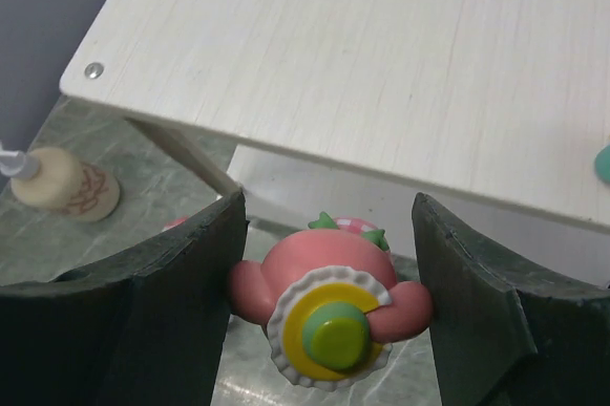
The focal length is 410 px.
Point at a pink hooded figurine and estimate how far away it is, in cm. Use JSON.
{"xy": [325, 296], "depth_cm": 9.8}
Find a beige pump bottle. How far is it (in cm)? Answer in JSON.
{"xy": [53, 180], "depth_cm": 49.2}
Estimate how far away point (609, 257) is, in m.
0.464
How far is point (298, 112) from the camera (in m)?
0.242
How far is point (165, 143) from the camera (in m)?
0.346
